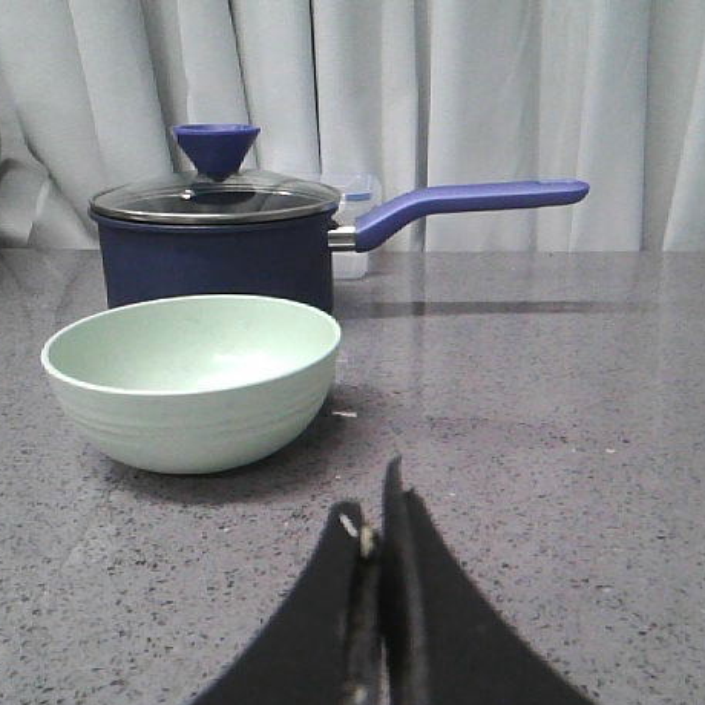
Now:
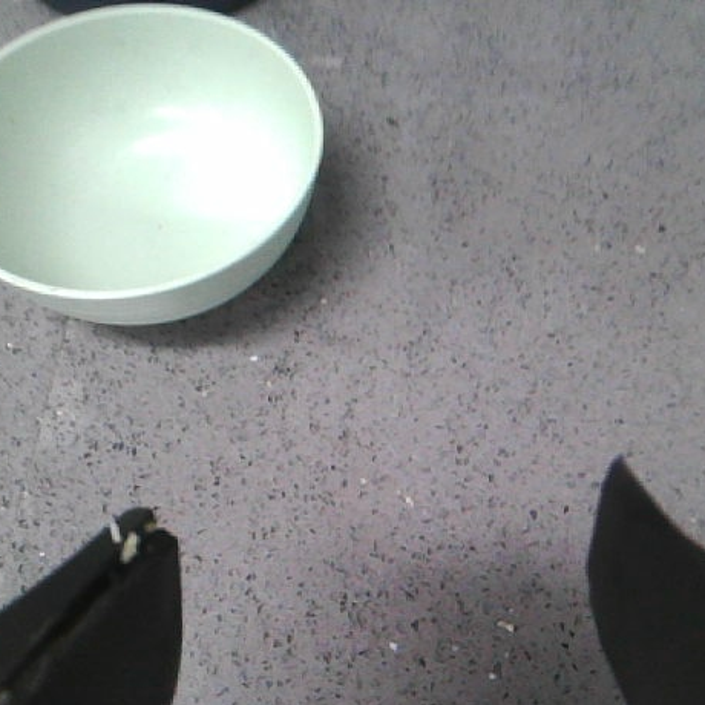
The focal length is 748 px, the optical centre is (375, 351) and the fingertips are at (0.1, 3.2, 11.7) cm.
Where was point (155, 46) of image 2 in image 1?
[218, 324]
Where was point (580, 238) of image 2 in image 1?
[557, 446]
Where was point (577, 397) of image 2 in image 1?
[571, 532]
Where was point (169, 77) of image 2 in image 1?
[229, 349]
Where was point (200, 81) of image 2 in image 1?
[252, 351]
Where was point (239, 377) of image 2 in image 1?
[259, 521]
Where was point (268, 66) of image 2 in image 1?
[305, 325]
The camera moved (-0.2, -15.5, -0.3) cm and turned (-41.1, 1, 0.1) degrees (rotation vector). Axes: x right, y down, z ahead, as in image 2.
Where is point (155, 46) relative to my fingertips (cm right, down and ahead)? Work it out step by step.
Same point in image 1: (218, 324)
Lens distortion: small
With the camera's turn undone = (218, 324) rotated by (41.1, -1, -0.1) degrees = (142, -352)
Parallax in y = -352 - 46 = -398 px
Pixels from centre = -352 - 351 = -703 px
Depth = (focal length · move down - pixels from centre · move ahead) / parallax = (748 · (-15.5) - (-703) · (-0.3)) / (-398) = (-11594 - 210.9) / (-398) = -11804.9 / (-398) = 29.7 cm
Right of the camera ≈ -8.6 cm
Down from the camera ≈ -11.9 cm
From the fingertips = (right, down, depth) - fingertips = (-8.6, -11.9, 29.7) - (0.1, 3.2, 11.7) = (-8.7, -15.1, 18.0) cm
Between the fingers? no
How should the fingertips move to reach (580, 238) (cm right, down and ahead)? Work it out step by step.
Same point in image 1: (557, 446)
Lens distortion: small
With the camera's turn undone = (557, 446) rotated by (41.1, -1, -0.1) degrees = (576, -150)
Parallax in y = -150 - 238 = -388 px
Pixels from centre = -150 - 351 = -501 px
Depth = (focal length · move down - pixels from centre · move ahead) / parallax = (748 · (-15.5) - (-501) · (-0.3)) / (-388) = (-11594 - 150.3) / (-388) = -11744.3 / (-388) = 30.3 cm
Right of the camera = (x - centre x) · depth / focal length = (580 - 375) · 30.3 / 748 = 8.3 cm
Down from the camera = (y - centre y) · depth / focal length = (238 - 351) · 30.3 / 748 = -4.6 cm
From the fingertips = (right, down, depth) - fingertips = (8.3, -4.6, 30.3) - (0.1, 3.2, 11.7) = (8.2, -7.8, 18.6) cm
Between the fingers? no
